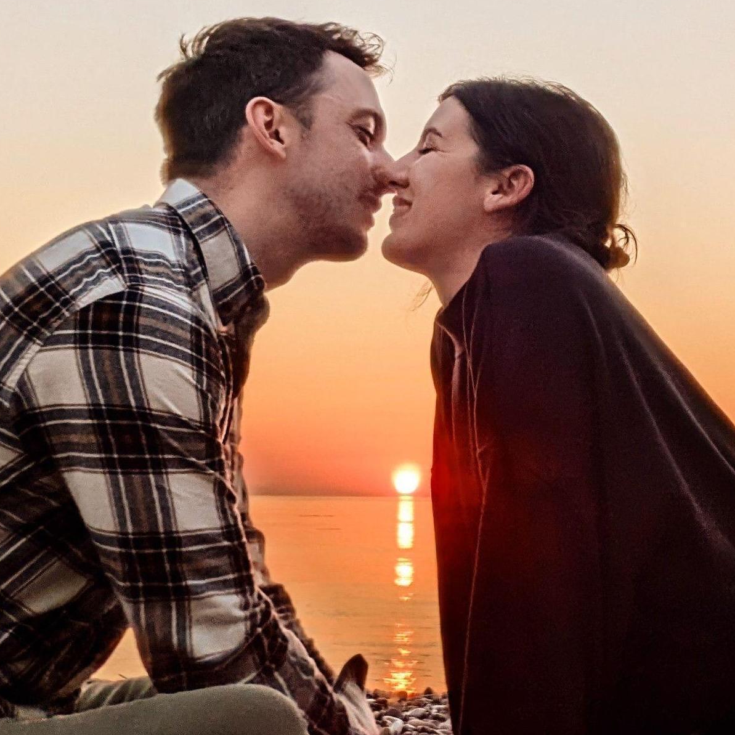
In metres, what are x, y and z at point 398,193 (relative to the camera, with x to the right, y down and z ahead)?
(0.08, -0.47, 3.35)

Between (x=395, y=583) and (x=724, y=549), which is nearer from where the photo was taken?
(x=724, y=549)

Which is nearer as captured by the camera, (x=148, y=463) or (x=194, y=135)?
(x=148, y=463)

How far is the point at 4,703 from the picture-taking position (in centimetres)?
219

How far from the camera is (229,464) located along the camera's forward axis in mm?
2562

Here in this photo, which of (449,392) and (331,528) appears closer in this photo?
(449,392)

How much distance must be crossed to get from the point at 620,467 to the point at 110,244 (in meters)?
1.10

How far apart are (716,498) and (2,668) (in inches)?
56.7

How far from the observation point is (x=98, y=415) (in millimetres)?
2089

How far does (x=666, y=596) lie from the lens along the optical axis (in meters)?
2.46

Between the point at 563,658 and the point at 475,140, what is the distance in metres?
1.47

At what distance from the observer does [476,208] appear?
129 inches

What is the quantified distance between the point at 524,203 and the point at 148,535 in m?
1.60

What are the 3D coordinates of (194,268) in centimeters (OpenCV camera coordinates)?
(-34, -19, 245)

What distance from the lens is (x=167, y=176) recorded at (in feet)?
9.86

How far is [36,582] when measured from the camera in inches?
86.1

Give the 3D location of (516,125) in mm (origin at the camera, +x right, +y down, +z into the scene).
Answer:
(391, -633, 3249)

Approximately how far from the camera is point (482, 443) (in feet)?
8.78

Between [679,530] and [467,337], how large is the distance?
637 mm

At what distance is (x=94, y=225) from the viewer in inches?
90.1

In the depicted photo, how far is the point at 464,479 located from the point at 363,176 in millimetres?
789

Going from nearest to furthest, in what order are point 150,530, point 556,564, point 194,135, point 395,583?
1. point 150,530
2. point 556,564
3. point 194,135
4. point 395,583

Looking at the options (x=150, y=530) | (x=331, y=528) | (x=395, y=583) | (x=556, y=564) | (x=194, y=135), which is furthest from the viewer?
(x=331, y=528)
